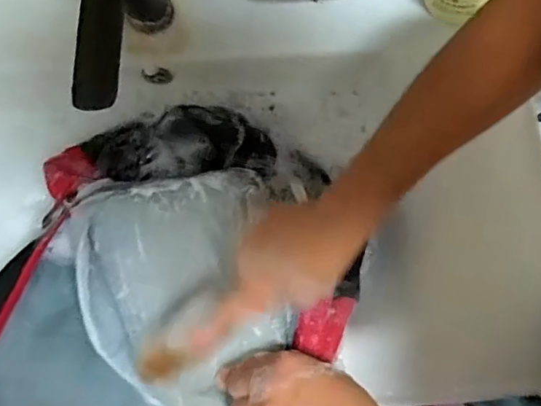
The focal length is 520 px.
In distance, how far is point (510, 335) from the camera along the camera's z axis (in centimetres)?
46.7

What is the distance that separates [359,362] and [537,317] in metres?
0.174

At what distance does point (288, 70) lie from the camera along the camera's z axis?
0.586 metres

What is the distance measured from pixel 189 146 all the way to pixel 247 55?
118 mm

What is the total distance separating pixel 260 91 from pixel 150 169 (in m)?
0.152

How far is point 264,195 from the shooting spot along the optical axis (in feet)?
1.666

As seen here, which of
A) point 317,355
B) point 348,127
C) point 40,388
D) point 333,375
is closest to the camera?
point 333,375

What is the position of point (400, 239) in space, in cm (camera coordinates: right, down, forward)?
(13.3, 3.7, 51.5)

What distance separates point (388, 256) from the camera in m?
0.514

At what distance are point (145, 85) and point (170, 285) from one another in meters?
0.239

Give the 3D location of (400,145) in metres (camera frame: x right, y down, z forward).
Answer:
(0.092, -0.041, 0.352)

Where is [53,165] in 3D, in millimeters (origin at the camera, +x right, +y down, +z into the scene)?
(-218, -41, 580)

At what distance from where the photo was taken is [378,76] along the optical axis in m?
0.580

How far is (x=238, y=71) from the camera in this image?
0.590 m

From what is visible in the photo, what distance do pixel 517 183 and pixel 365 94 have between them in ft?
0.673

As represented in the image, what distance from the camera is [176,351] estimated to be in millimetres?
444

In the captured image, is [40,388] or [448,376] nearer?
[448,376]

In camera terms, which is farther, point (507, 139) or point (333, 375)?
point (507, 139)

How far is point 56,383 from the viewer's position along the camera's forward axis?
1.695 feet

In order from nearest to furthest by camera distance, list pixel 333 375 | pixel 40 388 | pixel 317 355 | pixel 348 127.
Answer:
1. pixel 333 375
2. pixel 317 355
3. pixel 40 388
4. pixel 348 127

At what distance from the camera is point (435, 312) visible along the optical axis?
0.493m

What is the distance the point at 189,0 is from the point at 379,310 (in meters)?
0.384
